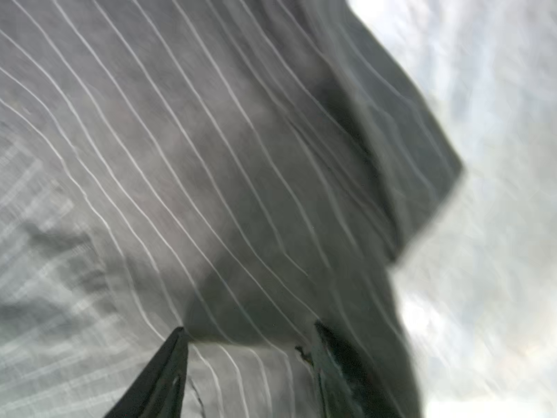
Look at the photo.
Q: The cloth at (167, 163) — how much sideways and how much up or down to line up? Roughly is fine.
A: Left by 1 inch and up by 2 inches.
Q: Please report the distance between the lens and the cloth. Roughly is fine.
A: 4 inches.
